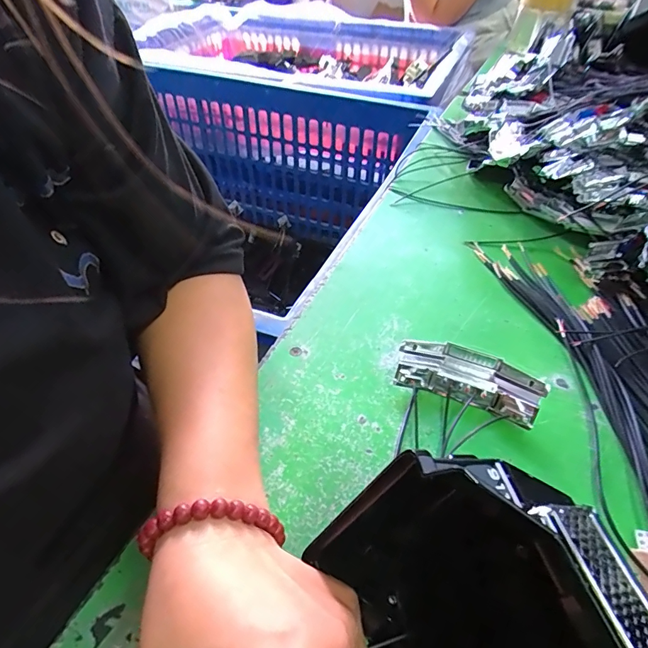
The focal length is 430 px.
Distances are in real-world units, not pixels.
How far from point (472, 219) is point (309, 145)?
1.975ft

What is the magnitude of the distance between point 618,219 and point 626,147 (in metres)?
0.07

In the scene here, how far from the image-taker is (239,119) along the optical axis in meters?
0.99

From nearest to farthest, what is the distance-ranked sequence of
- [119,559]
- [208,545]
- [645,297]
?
[208,545] < [119,559] < [645,297]

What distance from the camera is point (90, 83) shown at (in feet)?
0.59

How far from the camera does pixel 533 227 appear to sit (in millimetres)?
465

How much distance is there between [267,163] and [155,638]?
3.376 ft

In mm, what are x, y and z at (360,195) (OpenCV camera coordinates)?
(84, -299, 1009)

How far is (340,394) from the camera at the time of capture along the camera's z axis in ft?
1.03

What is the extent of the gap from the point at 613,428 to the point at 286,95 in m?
0.88

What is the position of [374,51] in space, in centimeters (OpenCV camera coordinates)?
(17.0, -91.4, 144.9)

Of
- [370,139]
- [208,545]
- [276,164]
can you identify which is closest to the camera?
[208,545]

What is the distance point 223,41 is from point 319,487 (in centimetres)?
167.4

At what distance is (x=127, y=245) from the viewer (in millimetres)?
229

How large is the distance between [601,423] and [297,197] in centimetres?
90.4

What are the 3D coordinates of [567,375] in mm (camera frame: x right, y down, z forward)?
(185, 39, 329)

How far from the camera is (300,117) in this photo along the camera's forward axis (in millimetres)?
931

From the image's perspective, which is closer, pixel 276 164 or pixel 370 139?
pixel 370 139

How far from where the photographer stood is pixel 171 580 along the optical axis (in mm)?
165

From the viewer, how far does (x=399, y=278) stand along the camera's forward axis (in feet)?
1.35

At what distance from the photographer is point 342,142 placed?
3.069ft

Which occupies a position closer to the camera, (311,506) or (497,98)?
(311,506)

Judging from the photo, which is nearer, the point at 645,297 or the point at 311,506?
the point at 311,506
